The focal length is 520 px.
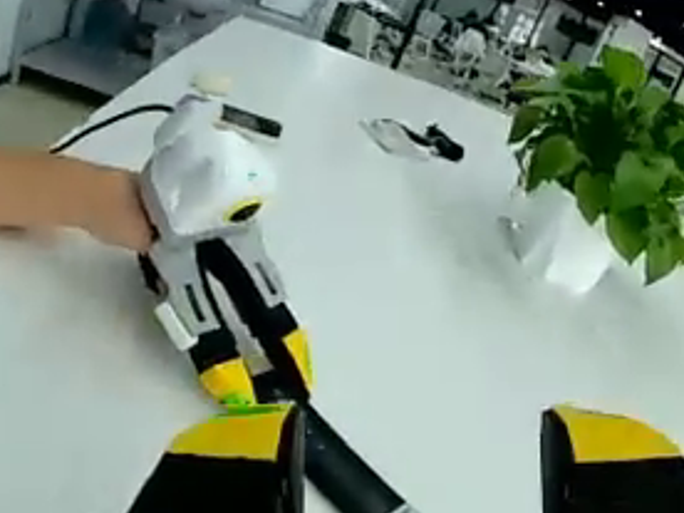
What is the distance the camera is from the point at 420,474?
1.102 feet

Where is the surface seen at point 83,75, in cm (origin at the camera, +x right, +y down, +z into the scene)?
(-137.3, -87.3, 235.3)

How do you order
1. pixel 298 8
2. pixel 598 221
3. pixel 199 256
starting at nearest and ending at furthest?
1. pixel 199 256
2. pixel 598 221
3. pixel 298 8

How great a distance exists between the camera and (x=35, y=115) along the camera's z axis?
6.843ft

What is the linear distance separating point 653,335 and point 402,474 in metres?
0.512

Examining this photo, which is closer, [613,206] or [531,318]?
[613,206]

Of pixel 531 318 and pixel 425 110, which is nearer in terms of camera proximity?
pixel 531 318

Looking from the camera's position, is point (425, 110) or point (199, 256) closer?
point (199, 256)

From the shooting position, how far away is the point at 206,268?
0.338 m

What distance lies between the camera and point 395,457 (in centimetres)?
34.3

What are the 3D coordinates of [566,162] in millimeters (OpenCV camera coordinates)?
(252, -103, 544)

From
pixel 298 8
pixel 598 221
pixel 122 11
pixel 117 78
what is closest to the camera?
pixel 598 221

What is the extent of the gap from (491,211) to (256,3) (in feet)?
6.223

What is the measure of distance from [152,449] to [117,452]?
21 mm

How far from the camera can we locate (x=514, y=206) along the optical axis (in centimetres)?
80.6

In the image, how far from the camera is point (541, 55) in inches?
191.57

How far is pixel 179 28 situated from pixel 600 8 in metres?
4.228

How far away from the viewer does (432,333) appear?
1.597ft

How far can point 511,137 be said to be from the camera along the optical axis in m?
0.724

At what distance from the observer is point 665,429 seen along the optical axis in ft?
1.505

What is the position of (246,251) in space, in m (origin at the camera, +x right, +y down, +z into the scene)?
(-0.066, -0.002, 0.357)

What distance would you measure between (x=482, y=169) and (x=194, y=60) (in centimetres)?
63.0

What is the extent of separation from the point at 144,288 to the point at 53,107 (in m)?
2.346
